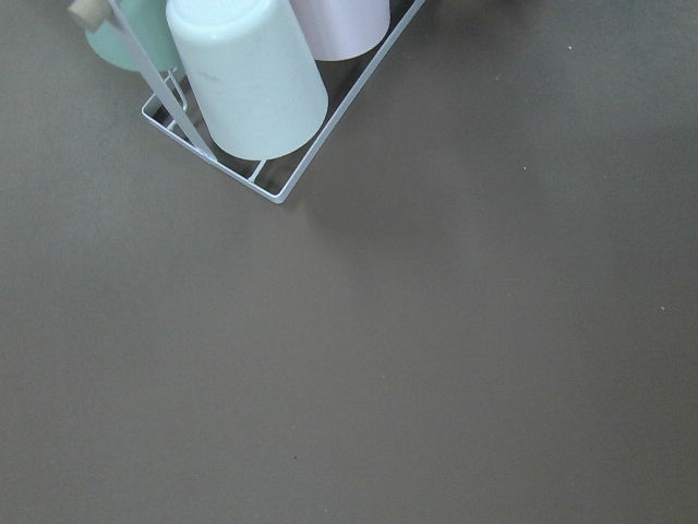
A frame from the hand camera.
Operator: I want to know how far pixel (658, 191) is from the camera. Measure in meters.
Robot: 0.385
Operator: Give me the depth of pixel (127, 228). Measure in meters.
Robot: 0.421
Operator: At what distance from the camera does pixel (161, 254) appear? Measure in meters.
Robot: 0.411
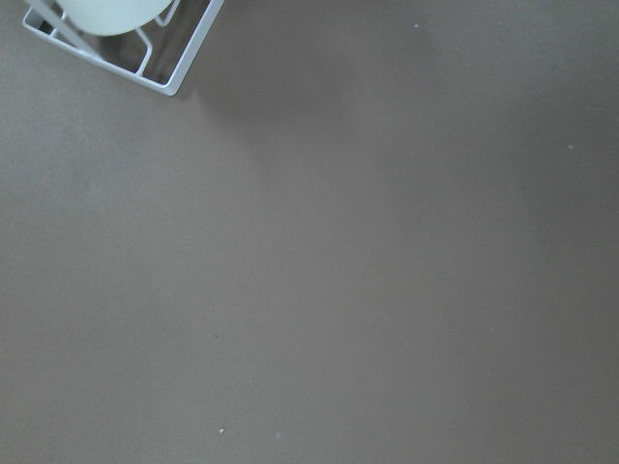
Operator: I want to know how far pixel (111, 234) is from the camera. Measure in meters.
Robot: 0.336
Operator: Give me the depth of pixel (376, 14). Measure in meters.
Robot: 0.339
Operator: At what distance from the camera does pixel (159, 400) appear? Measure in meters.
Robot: 0.317
